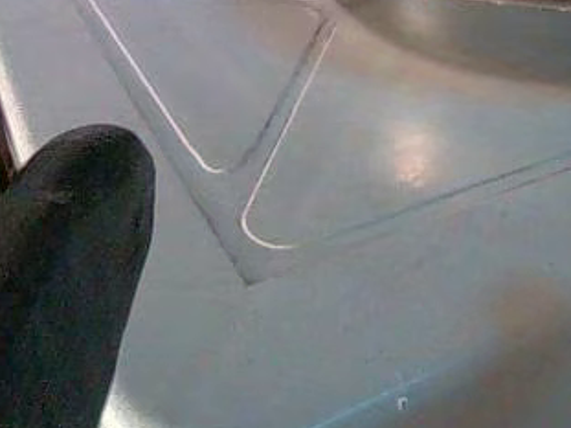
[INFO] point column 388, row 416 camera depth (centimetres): 10.8
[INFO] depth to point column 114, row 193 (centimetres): 8.8
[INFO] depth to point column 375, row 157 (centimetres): 15.5
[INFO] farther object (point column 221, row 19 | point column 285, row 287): point column 221, row 19
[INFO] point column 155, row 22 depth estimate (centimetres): 21.1
